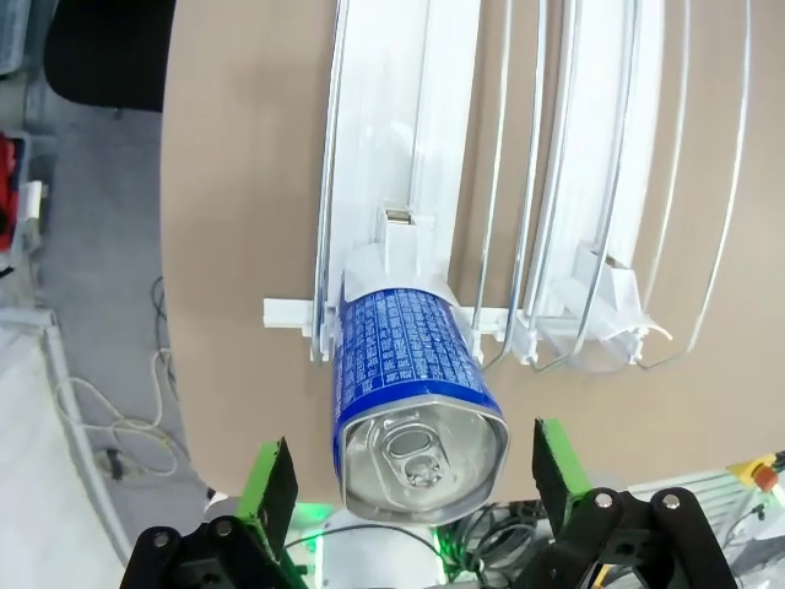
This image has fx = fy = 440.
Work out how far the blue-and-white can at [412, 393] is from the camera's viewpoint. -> The depth is 11.2 centimeters.
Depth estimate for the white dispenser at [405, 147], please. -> The depth is 21.1 centimeters.
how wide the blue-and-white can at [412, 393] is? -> Looks like 4.6 centimeters.
